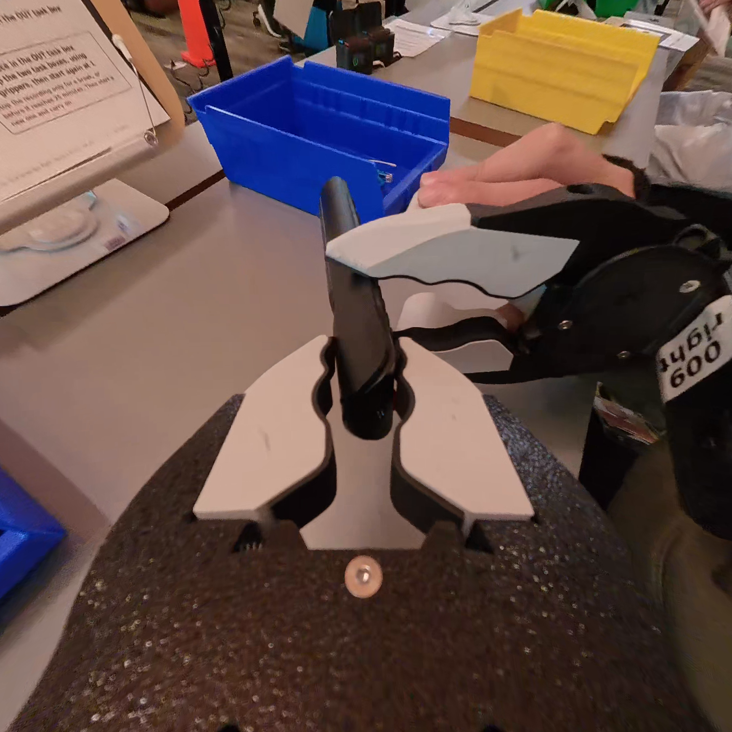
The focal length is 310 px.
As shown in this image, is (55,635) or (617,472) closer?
(55,635)

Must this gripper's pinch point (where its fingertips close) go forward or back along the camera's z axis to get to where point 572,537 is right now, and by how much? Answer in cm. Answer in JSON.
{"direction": "back", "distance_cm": 8.5}

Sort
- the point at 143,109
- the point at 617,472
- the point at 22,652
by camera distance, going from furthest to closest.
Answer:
the point at 143,109, the point at 617,472, the point at 22,652

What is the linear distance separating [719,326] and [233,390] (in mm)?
319

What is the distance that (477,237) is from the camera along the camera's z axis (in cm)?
10.9

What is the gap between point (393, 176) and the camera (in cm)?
50.1

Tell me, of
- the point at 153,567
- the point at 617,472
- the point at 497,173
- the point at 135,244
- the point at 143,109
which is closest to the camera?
the point at 153,567

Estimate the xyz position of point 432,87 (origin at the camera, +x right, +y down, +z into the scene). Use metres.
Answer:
(0.147, -0.611, 0.673)

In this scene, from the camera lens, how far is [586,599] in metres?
0.050

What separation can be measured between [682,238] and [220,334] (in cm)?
34.9

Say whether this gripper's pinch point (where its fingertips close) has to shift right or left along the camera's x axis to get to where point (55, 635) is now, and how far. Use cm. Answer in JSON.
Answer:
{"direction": "left", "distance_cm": 20.3}

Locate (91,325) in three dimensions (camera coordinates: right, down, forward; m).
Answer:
(-0.296, -0.044, 0.331)

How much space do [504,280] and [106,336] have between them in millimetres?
385

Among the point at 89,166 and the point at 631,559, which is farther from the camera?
the point at 89,166

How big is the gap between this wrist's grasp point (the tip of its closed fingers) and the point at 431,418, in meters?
0.066

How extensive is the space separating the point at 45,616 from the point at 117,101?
456 mm

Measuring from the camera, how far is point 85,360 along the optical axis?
30.8cm

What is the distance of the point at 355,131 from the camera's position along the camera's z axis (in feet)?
1.681

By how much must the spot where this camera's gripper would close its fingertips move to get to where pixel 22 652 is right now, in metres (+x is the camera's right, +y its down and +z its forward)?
(-0.219, 0.194, 0.053)

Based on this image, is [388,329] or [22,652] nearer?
[388,329]

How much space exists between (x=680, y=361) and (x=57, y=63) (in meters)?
0.521

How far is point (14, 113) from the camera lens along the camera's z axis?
10.42 inches

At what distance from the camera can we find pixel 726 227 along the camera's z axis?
0.724 metres

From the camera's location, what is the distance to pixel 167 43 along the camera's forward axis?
9.244 ft

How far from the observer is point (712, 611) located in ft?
0.576

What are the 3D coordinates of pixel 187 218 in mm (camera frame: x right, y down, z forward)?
(-249, -206, 430)

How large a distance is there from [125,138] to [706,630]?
1.982 feet
